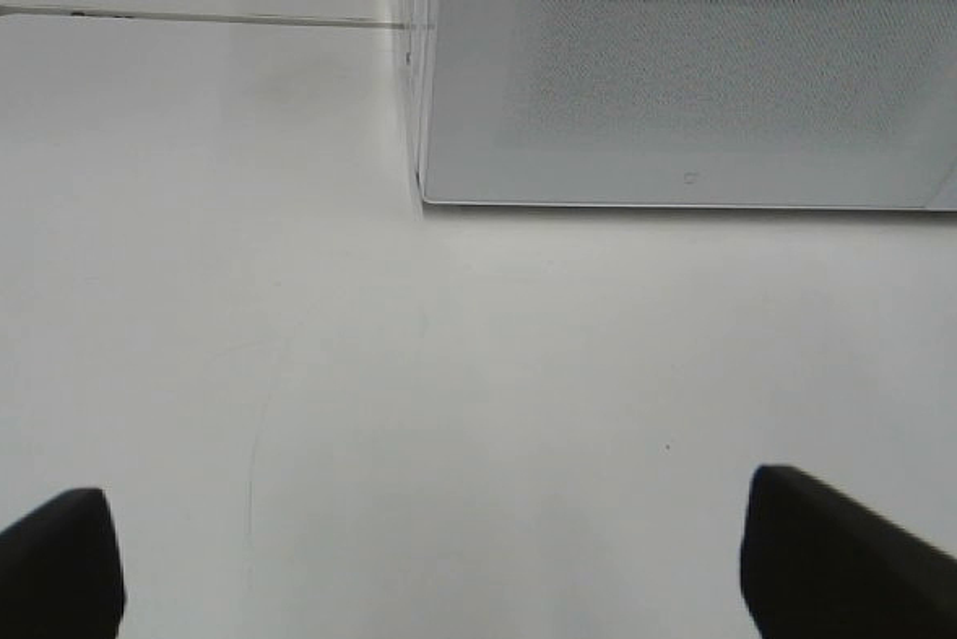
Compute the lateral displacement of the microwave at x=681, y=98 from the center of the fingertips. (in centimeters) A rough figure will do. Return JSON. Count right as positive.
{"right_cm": 15}
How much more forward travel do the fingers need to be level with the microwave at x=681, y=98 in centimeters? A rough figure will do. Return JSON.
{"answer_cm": 40}
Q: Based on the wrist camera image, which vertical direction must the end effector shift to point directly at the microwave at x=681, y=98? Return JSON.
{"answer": "up"}
